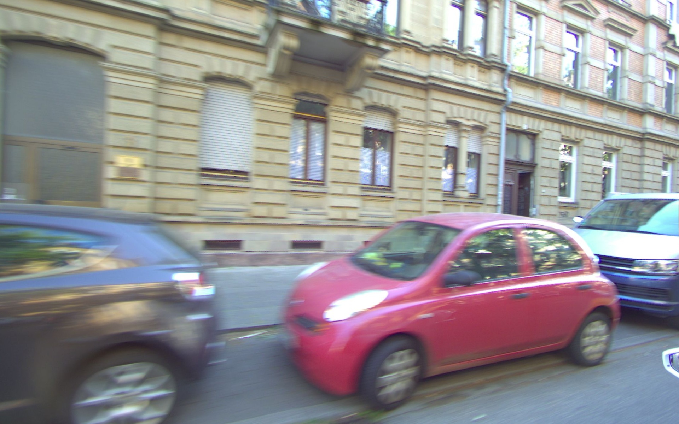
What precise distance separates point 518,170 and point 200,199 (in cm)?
1045

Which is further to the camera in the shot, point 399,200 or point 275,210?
point 399,200

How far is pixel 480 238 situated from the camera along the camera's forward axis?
328cm

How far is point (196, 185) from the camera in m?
7.28

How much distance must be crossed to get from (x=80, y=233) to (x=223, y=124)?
590 centimetres

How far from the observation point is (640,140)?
13.8m

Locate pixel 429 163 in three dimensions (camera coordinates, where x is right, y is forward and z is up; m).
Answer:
(2.40, 9.53, 1.34)

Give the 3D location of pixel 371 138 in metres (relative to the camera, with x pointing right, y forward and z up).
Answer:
(0.79, 9.30, 1.95)

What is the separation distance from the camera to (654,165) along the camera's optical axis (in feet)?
46.7

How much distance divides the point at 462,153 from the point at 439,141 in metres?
0.98

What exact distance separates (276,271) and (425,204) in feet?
14.8

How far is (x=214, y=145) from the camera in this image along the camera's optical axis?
754 cm

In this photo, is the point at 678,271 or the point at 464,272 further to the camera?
the point at 678,271

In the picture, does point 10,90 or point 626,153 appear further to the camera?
point 626,153

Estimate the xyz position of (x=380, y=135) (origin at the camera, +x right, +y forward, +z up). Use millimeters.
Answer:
(1137, 10356, 2258)

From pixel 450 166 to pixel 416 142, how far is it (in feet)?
10.0

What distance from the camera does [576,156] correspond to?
12482 mm

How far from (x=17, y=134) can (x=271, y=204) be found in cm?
471

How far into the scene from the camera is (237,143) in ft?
25.5

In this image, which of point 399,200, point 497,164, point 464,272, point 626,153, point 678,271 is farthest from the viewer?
point 626,153

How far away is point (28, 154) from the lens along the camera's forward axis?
20.1ft

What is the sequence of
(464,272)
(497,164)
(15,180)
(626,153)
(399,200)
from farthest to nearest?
(626,153), (497,164), (399,200), (15,180), (464,272)

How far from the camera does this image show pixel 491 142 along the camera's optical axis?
10.4 meters
